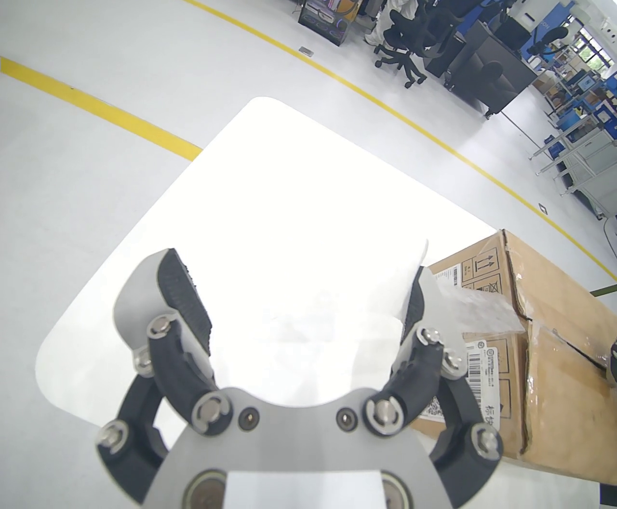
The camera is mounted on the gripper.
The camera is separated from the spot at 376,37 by 2399 mm.
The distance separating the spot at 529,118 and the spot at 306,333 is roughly 5946 mm.
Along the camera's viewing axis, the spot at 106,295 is 252 mm out.
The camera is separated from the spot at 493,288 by 251 mm.
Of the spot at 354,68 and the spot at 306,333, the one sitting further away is the spot at 354,68.
